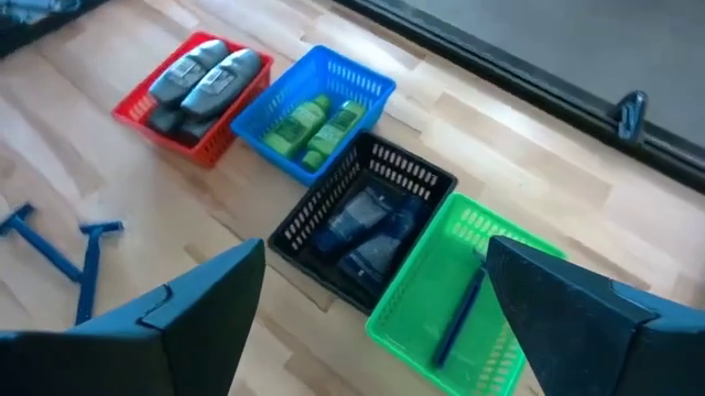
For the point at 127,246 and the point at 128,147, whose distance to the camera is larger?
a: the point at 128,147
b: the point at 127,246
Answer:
a
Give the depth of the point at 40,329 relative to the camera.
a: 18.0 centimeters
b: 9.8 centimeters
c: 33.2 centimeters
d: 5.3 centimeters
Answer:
c
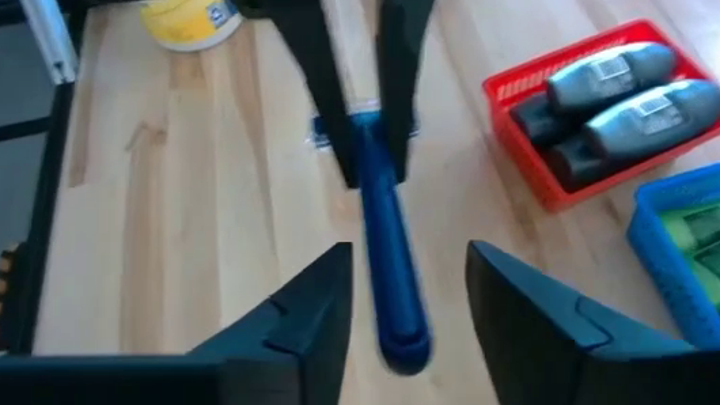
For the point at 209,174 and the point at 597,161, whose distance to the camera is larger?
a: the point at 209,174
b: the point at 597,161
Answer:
a
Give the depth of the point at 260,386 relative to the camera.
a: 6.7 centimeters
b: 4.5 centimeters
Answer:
b
